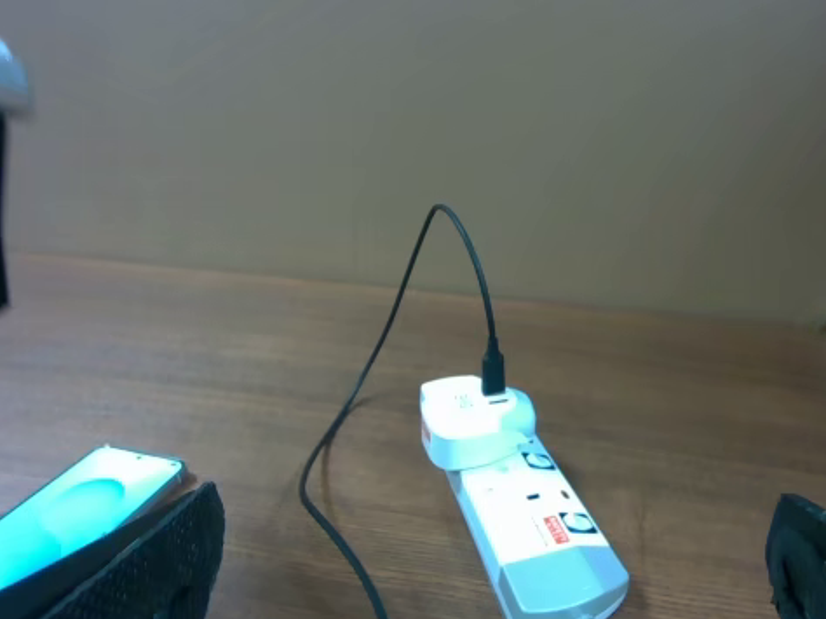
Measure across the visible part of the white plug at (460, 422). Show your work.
Actual size ≈ 7.0 cm
Edge pixels: (421, 424), (534, 419)
Size in the image = sqrt((534 - 421)^2 + (424 - 419)^2) = 113 px
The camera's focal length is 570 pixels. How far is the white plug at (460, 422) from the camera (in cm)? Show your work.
Distance = focal length * actual size / size in the image = 570 * 7.0 / 113 = 35.3 cm
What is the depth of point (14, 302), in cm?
56.8
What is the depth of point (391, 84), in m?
0.568
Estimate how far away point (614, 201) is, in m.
0.595
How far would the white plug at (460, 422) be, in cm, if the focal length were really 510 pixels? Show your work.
Distance = focal length * actual size / size in the image = 510 * 7.0 / 113 = 31.6 cm
